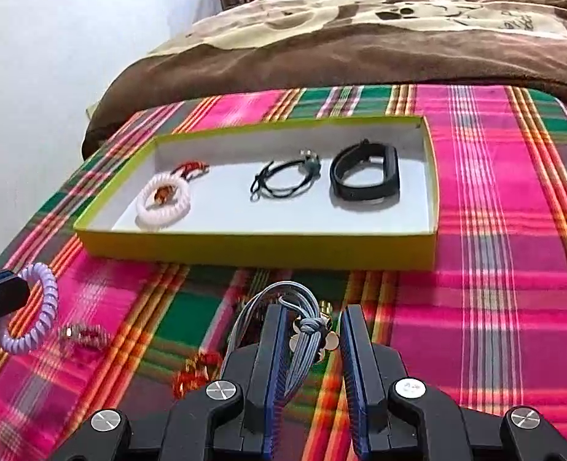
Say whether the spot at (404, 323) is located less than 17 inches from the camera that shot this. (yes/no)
Yes
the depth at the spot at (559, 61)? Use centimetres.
Depth: 57.8 centimetres.
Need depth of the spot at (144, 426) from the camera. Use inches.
Depth: 2.7 inches.
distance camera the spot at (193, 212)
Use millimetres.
The camera is 318 millimetres from the spot at (193, 212).
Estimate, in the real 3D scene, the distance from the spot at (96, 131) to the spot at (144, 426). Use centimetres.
Estimated: 105.0 centimetres.
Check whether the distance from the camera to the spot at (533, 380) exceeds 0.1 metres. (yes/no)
Yes
